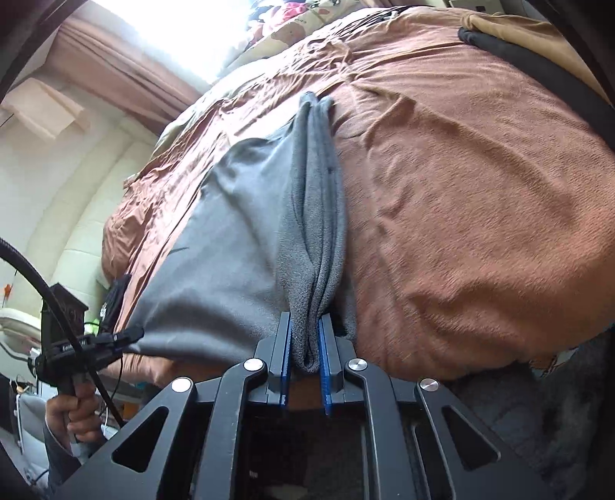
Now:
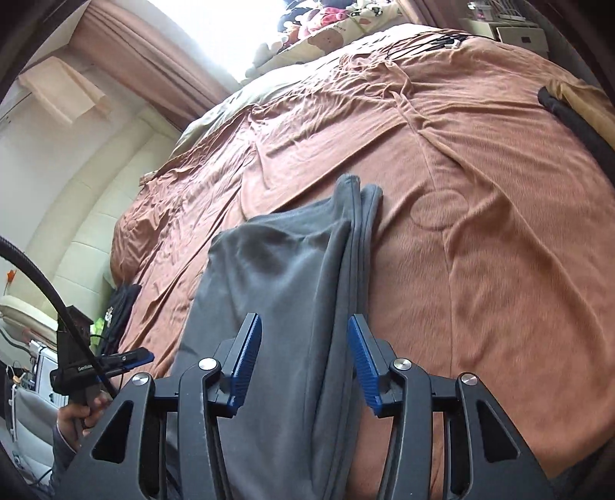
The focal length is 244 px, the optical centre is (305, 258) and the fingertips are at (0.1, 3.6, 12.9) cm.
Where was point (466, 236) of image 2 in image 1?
[378, 132]
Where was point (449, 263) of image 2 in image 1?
[366, 153]
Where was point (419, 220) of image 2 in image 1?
[342, 135]
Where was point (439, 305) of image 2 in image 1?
[358, 182]
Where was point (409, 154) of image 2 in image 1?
[341, 100]
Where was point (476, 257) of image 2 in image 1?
[388, 143]
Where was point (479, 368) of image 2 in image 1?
[399, 215]
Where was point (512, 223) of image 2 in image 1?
[417, 113]
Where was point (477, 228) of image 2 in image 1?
[387, 125]
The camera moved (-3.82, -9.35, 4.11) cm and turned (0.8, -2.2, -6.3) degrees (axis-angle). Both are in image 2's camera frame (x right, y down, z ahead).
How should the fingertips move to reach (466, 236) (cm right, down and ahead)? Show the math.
In image 1: (378, 132)
Lens distortion: too large to triangulate
Depth by eye ~ 17.0 cm
Right of the camera ~ 13.4 cm
Down from the camera ~ -1.8 cm
From the fingertips = (right, down, depth) - fingertips = (13.4, -1.8, 17.0) - (0.1, 3.6, 12.9) = (13.3, -5.4, 4.1) cm
If I closed now, would that point be between the fingertips? no
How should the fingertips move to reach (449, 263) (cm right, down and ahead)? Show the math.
In image 1: (366, 153)
Lens distortion: too large to triangulate
Depth by eye ~ 16.6 cm
Right of the camera ~ 11.2 cm
Down from the camera ~ 0.4 cm
From the fingertips = (right, down, depth) - fingertips = (11.2, 0.4, 16.6) - (0.1, 3.6, 12.9) = (11.1, -3.2, 3.7) cm
If I closed now, would that point be between the fingertips? no
